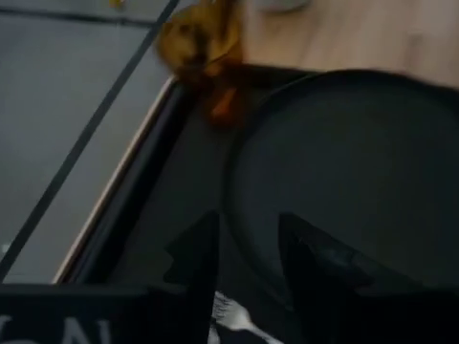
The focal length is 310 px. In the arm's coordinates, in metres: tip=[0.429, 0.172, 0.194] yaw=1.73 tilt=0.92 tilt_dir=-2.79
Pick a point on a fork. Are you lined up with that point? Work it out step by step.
Fork: at (230, 314)
Spot straight below the gripper: (295, 308)
Gap right in the picture ≈ -0.058 m
Gap up in the picture ≈ -0.003 m
Picture right, in the arm's axes = (cos(yaw), sin(yaw)) = (cos(1.73), sin(1.73)) = (-0.159, 0.987)
Picture up, in the arm's axes = (-sin(yaw), cos(yaw)) = (-0.987, -0.159)
Move = gap right × picture right + gap up × picture up = -0.058 × (-0.159, 0.987) + (-0.003) × (-0.987, -0.159) = (0.012, -0.057) m
Goal = tip + move = (0.429, 0.172) + (0.012, -0.057) = (0.441, 0.115) m
Distance to move = √(0.012² + (-0.057)²) = 0.058 m
Lined up (within 0.02 m)? 0.058 ≥ 0.02, so no
